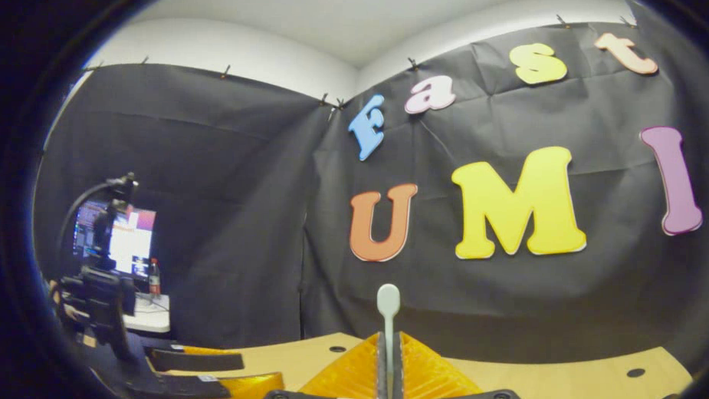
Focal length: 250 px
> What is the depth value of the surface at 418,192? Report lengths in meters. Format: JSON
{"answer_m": 0.811}
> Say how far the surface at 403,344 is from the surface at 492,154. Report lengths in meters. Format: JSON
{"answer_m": 0.675}
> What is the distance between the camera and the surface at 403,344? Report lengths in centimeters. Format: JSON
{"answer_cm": 11.6}
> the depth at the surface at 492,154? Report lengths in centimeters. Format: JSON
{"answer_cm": 62.4}
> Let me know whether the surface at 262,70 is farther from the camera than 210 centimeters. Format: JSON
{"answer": false}
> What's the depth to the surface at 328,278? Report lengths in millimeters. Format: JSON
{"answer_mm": 1037}
